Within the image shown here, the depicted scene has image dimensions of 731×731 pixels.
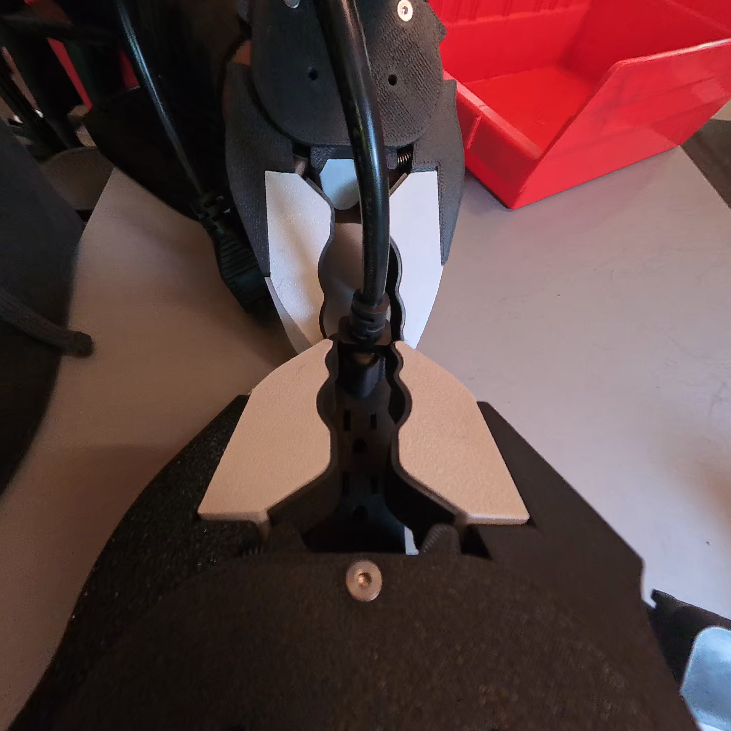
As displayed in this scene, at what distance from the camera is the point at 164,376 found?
174 millimetres

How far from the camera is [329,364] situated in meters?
0.11

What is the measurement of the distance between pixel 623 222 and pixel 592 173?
5.4cm

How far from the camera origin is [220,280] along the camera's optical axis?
20.6 cm

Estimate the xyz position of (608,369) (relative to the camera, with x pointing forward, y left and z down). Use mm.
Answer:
(205, -163, 3)

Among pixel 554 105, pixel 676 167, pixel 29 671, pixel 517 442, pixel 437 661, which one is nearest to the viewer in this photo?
pixel 437 661

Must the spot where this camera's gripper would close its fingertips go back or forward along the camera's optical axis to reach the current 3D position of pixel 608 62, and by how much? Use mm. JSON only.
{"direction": "forward", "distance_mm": 218}

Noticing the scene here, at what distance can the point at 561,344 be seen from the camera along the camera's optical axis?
0.691ft

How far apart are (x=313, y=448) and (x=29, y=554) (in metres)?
0.16

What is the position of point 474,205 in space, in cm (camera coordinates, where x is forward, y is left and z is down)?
(26.6, -9.5, -13.8)

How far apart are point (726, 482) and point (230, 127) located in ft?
1.02

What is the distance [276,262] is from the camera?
0.13 metres

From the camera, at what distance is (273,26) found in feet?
0.34

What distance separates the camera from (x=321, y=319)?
5.87 inches

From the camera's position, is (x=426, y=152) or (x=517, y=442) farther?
(x=426, y=152)

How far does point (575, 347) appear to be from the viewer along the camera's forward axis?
0.693ft

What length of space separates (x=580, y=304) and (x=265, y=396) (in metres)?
0.24

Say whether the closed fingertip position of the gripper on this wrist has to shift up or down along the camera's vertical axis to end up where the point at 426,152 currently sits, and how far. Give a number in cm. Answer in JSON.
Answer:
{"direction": "up", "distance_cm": 8.3}

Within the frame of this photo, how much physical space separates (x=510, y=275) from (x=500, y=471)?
203 millimetres

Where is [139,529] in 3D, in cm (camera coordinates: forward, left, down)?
(6.0, 4.5, 3.2)

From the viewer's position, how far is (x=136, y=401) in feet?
0.55

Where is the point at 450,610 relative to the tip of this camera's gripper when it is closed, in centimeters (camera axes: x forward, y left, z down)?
(-9.8, -1.3, 4.5)

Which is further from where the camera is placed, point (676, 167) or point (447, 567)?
point (676, 167)

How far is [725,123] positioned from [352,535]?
63.5 cm

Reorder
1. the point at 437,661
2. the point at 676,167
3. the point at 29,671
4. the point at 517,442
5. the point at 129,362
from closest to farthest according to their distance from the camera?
the point at 437,661 → the point at 517,442 → the point at 29,671 → the point at 129,362 → the point at 676,167

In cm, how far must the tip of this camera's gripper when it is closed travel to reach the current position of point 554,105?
42.1
